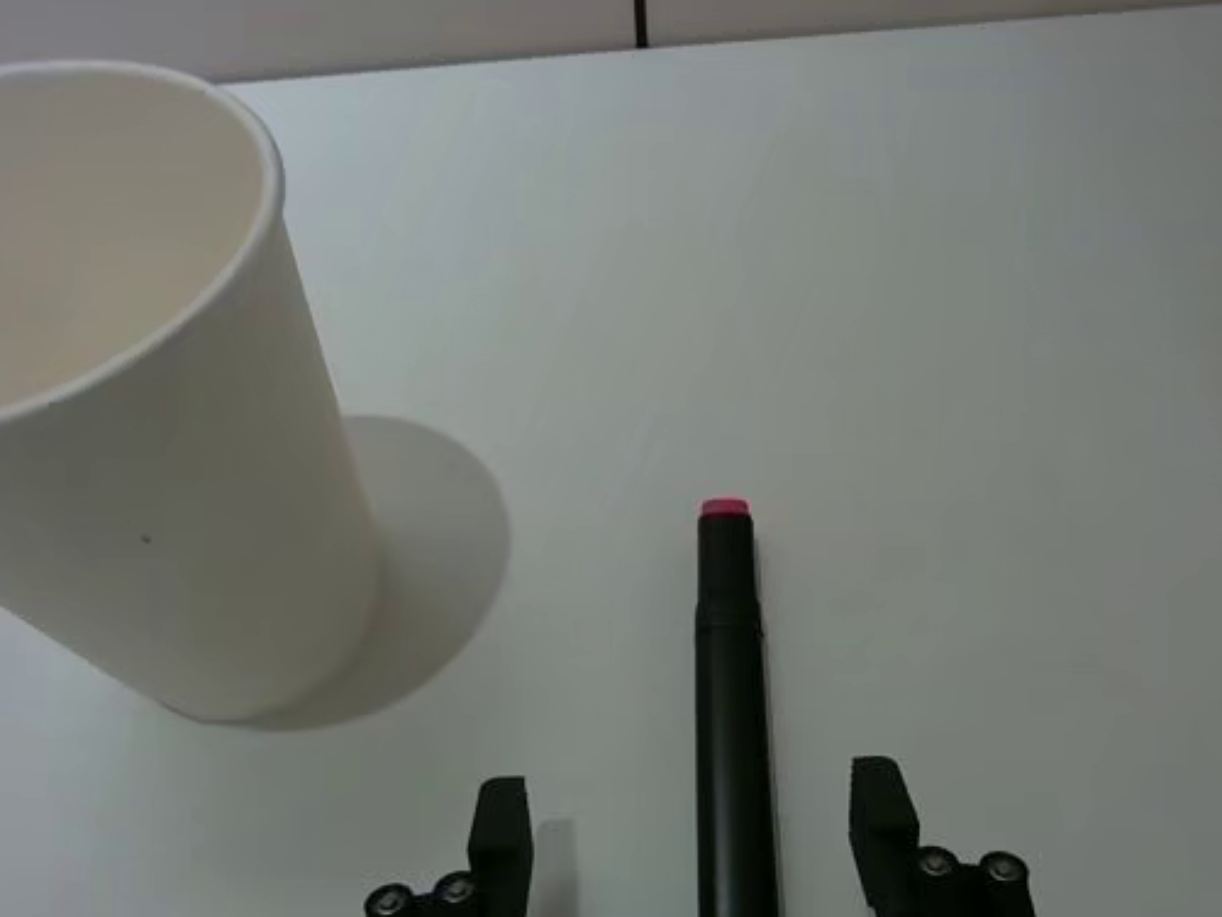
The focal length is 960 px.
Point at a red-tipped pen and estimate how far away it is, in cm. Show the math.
Location: (735, 693)
Edges: (697, 749), (770, 746)
Size in the image = sqrt((770 - 697)^2 + (749 - 746)^2) = 73 px
Physical size: about 1.6 cm
Distance = focal length * physical size / size in the image = 960 * 1.6 / 73 = 21.0 cm
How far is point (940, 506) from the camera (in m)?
0.263
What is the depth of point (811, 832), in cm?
21.3
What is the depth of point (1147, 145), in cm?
34.6
